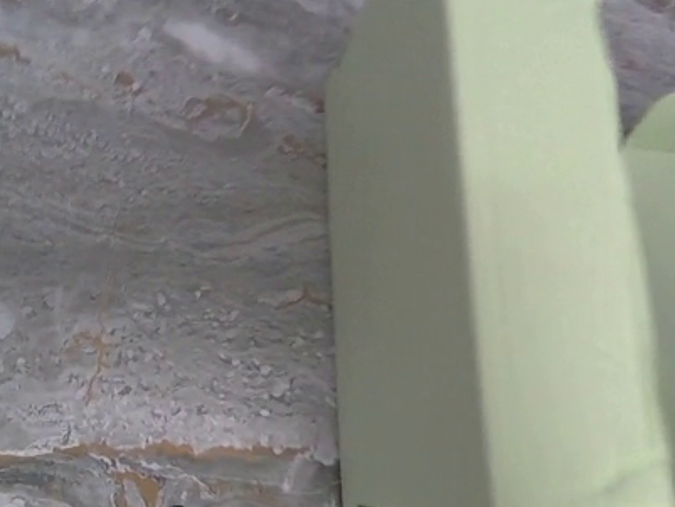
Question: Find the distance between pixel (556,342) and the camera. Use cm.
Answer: About 12.3 centimeters from the camera.

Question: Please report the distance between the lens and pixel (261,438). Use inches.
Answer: Somewhere near 8.0 inches.

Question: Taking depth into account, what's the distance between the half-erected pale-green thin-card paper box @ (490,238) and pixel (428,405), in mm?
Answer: 40 millimeters or so.

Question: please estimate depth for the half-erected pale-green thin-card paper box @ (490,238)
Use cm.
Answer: 12.7 centimeters.

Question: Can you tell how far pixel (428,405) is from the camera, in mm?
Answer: Roughly 142 millimeters.

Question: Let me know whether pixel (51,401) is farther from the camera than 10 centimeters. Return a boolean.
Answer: true

